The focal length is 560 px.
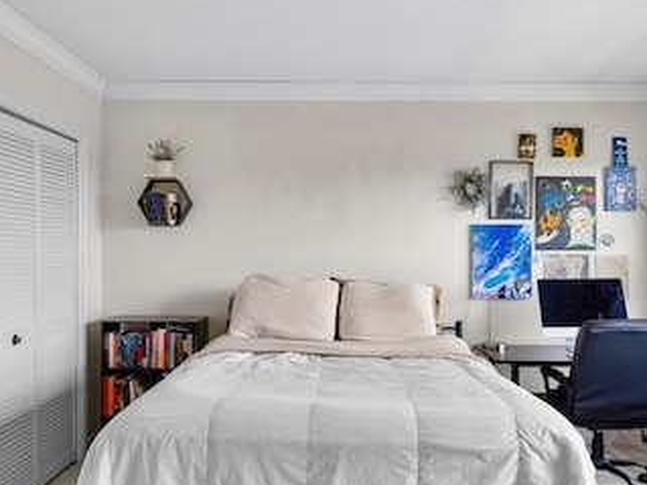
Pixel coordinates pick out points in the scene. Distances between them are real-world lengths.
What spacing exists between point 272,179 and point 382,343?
4.54ft

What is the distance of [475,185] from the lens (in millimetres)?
3722

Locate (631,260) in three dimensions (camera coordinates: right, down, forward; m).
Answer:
(2.09, 0.13, 3.72)

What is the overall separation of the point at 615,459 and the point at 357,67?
282 cm

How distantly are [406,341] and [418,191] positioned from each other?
1.13 meters

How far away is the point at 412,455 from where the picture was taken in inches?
65.2

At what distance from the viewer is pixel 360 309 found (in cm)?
332

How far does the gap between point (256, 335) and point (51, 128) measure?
5.37 feet

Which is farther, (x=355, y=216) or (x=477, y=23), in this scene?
(x=355, y=216)

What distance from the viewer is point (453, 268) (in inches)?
148

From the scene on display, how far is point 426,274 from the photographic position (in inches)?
148

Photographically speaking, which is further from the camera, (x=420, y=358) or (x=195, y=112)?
(x=195, y=112)

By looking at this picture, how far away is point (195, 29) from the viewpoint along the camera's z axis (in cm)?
290

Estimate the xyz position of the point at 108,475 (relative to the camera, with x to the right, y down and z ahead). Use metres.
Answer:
(-0.63, 0.69, 1.66)

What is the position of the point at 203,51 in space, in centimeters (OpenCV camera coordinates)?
(-67, -107, 322)

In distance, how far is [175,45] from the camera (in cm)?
314

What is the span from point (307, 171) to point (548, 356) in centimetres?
191

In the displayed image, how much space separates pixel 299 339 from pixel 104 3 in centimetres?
193

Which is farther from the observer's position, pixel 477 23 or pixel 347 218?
pixel 347 218

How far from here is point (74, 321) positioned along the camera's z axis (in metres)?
3.44

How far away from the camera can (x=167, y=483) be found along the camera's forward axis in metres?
1.65
